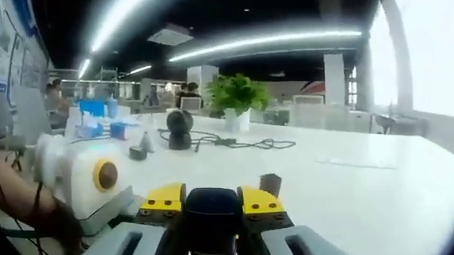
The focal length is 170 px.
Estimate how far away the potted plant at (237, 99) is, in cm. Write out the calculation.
Real size ~ 25.2 cm
Edge pixels: (222, 111), (260, 83)
Apparent size = sqrt((260 - 222)**2 + (111 - 83)**2) = 47 px
Distance = focal length * real size / apparent size = 170 * 25.2 / 47 = 91.1 cm
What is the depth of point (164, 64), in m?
5.314
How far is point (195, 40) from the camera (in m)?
4.181
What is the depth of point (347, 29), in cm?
266.1
